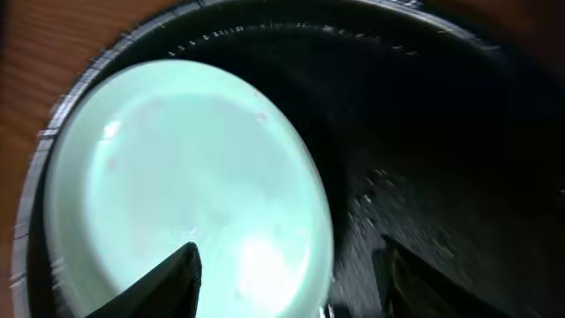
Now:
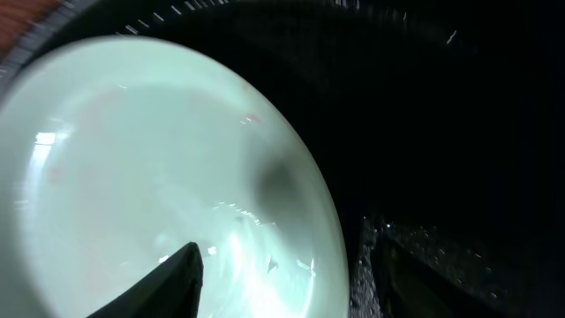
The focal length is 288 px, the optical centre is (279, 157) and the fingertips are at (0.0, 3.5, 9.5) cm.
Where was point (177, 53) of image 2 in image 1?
[207, 70]
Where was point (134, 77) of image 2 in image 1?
[174, 89]
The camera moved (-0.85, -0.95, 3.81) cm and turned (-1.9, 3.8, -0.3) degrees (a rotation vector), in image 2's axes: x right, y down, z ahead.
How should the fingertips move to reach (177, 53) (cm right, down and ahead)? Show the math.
In image 1: (207, 70)
Lens distortion: small
Corrected for the turn = (207, 70) rotated by (1.9, -3.8, 0.3) degrees = (186, 57)
Shift in x = 186 - 177 = 9 px, too small to triangulate
Estimated depth ~ 12.7 cm
Right of the camera = (x - centre x) * depth / focal length = (177 - 279) * 12.7 / 288 = -4.5 cm
Down from the camera = (y - centre y) * depth / focal length = (53 - 157) * 12.7 / 288 = -4.6 cm
From the fingertips = (right, down, depth) - fingertips = (-4.5, -4.6, 12.7) - (0.0, 3.5, 9.5) = (-4.5, -8.1, 3.2) cm
Between the fingers? no
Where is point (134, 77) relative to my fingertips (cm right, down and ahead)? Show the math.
In image 1: (174, 89)
Lens distortion: small
Corrected for the turn = (174, 89) rotated by (1.9, -3.8, 0.3) degrees = (151, 76)
Shift in x = 151 - 134 = 17 px
Pixels from centre = 151 - 279 = -128 px
Depth = (focal length * move right - pixels from centre * move ahead) / shift = (288 * (-0.85) - (-128) * 3.81) / 17 = (-244.8 - (-487.68)) / 17 = 242.88 / 17 = 14.3 cm
Right of the camera = (x - centre x) * depth / focal length = (134 - 279) * 14.3 / 288 = -7.2 cm
Down from the camera = (y - centre y) * depth / focal length = (77 - 157) * 14.3 / 288 = -4.0 cm
From the fingertips = (right, down, depth) - fingertips = (-7.2, -4.0, 14.3) - (0.0, 3.5, 9.5) = (-7.2, -7.5, 4.8) cm
Between the fingers? no
